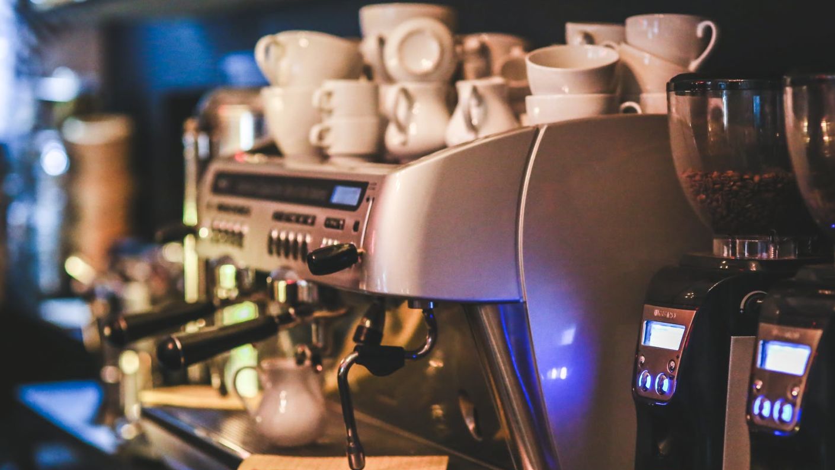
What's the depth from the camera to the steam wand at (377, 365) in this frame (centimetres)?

214.8 cm.

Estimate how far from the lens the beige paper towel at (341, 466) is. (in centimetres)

220.9 cm.

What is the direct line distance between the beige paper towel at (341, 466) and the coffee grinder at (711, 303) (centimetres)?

53.2 cm.

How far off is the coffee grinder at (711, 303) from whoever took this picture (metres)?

1.963 m.

